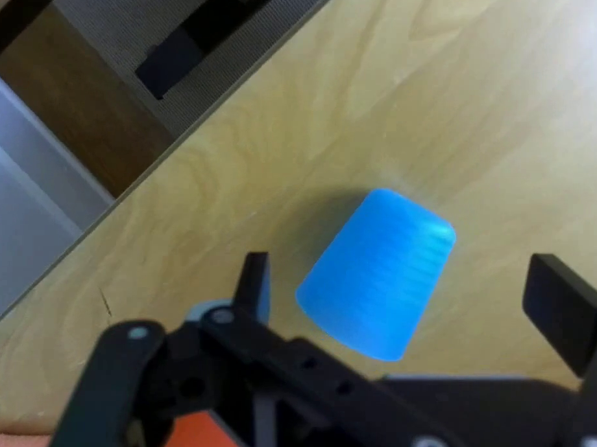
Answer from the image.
Operator: how wide the blue cup is?
Robot: Approximately 6.4 centimetres.
Operator: How far is the blue cup from me, looking through this camera?
Robot: Approximately 25.6 centimetres.
